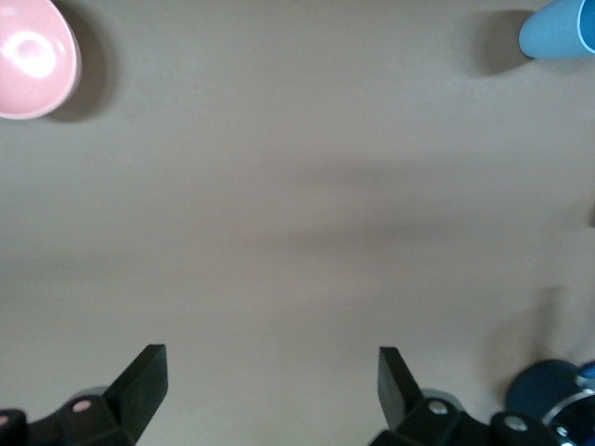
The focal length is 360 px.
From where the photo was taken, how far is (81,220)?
467 millimetres

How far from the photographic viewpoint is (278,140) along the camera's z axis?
1.544 feet

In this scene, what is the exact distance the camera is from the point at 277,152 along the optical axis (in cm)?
47.5

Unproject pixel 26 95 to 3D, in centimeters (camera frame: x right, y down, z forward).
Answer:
(-31.2, -14.8, 40.6)

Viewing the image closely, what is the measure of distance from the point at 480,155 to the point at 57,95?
0.546 metres

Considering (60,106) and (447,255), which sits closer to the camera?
(60,106)

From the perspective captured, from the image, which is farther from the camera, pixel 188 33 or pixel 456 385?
pixel 456 385

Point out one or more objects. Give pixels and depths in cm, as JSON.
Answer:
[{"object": "black pot", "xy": [556, 400], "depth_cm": 56.1}]

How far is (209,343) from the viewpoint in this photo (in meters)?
0.543

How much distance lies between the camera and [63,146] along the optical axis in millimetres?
439

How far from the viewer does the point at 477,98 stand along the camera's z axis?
0.489m

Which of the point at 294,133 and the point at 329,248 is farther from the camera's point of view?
the point at 329,248

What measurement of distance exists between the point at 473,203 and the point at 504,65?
19.1 cm

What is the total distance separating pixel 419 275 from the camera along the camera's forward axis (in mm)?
556

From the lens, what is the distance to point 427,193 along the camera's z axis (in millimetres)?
519

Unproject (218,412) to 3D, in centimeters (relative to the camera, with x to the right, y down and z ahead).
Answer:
(-13.3, 30.6, 58.2)

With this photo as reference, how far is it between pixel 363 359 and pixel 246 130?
1.324 feet

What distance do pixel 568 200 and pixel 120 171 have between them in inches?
25.72
